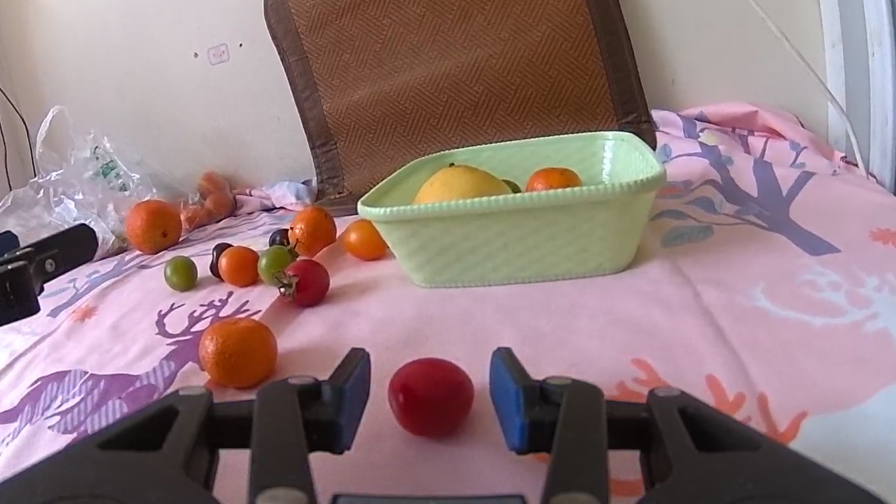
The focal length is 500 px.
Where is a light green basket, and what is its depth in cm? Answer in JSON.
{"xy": [515, 242], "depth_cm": 25.3}
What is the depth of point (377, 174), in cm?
57.8
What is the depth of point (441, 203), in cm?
24.7
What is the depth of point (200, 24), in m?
0.58
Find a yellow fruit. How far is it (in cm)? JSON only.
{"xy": [459, 184], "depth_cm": 27.0}
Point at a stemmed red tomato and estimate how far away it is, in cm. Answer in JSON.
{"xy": [307, 281], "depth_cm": 28.8}
